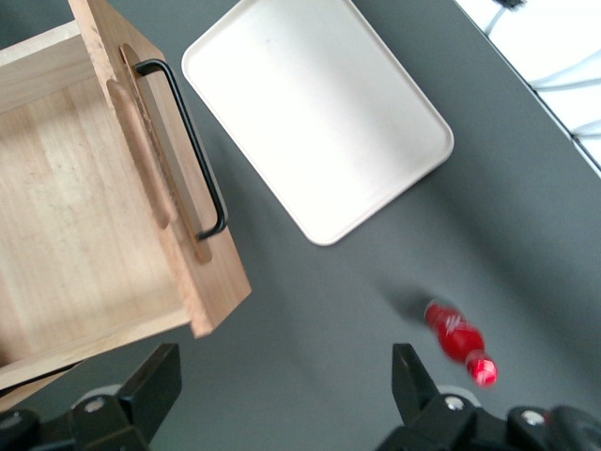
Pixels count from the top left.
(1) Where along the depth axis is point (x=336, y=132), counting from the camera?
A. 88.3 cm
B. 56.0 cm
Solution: B
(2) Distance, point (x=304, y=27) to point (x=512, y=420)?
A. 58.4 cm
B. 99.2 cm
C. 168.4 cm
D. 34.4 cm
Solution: A
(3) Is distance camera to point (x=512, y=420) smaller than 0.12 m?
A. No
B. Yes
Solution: B
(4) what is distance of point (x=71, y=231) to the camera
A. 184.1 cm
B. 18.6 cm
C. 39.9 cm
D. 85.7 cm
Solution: C
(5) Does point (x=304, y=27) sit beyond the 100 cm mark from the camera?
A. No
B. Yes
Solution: A
